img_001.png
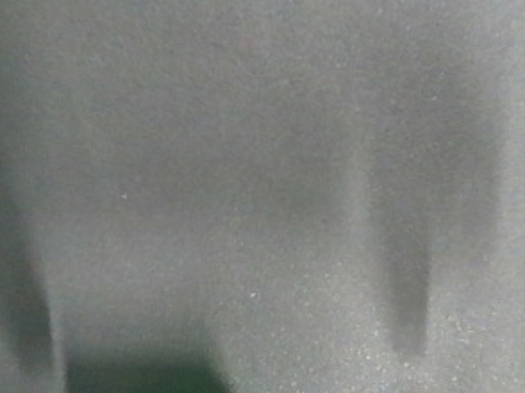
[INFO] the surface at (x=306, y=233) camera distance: 6.5 inches
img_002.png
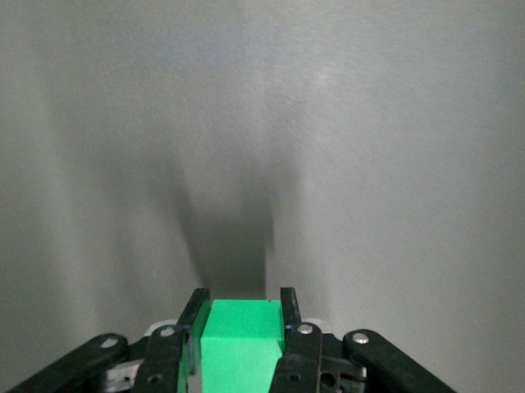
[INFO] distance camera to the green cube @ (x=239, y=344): 5.0 inches
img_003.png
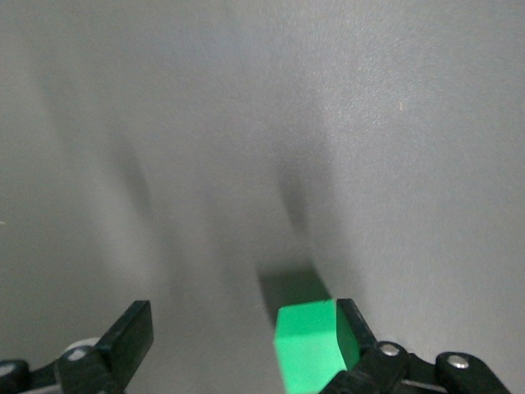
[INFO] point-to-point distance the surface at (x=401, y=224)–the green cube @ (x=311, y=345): 3.3 inches
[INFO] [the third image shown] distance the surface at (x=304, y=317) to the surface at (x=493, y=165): 5.3 inches
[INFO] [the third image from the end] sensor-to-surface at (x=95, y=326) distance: 6.7 inches
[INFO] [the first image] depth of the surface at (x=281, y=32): 6.1 inches
